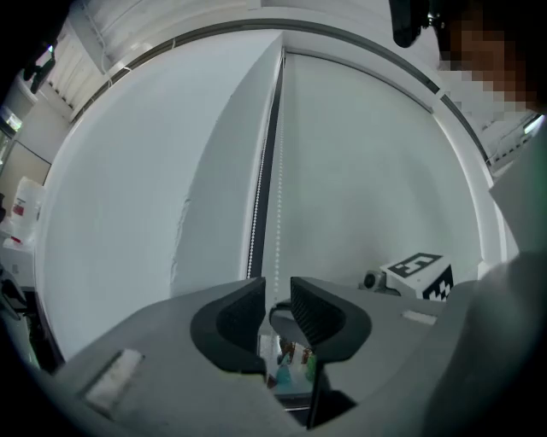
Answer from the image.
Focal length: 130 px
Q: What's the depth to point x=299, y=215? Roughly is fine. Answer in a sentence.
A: The z-distance from the camera to point x=299, y=215 is 0.26 meters.
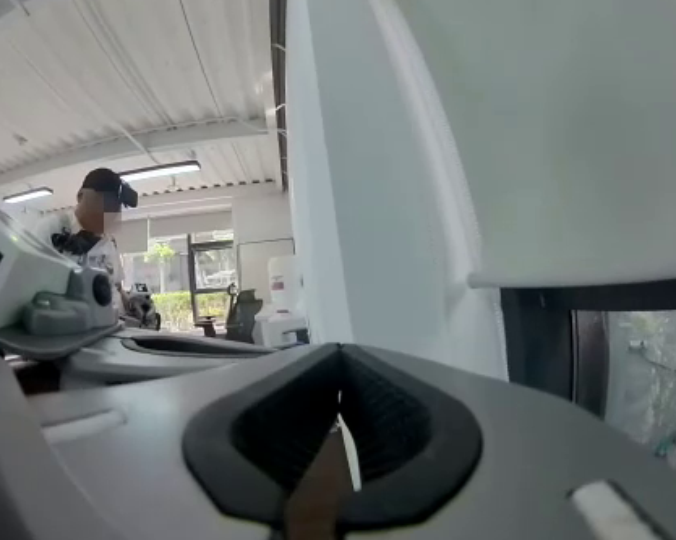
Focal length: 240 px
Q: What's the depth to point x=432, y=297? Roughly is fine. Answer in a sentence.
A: The z-distance from the camera to point x=432, y=297 is 0.31 meters.
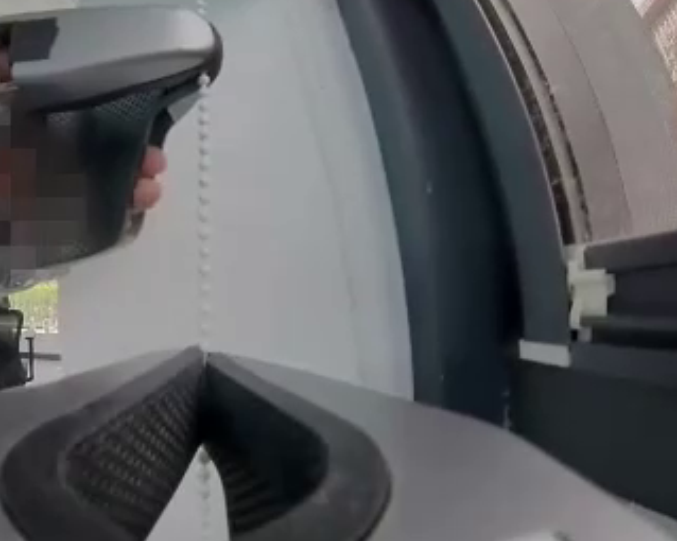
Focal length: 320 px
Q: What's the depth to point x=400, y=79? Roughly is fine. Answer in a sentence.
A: The z-distance from the camera to point x=400, y=79 is 0.20 meters.
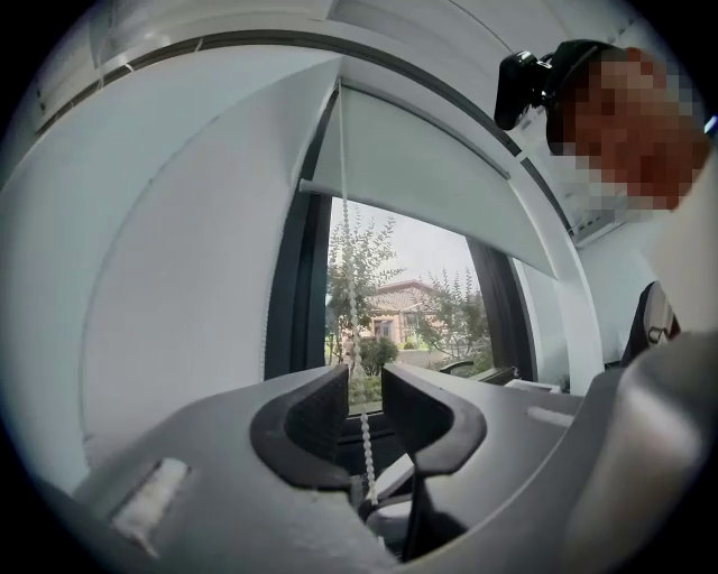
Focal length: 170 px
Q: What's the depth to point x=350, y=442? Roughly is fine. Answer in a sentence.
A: The z-distance from the camera to point x=350, y=442 is 0.23 meters.
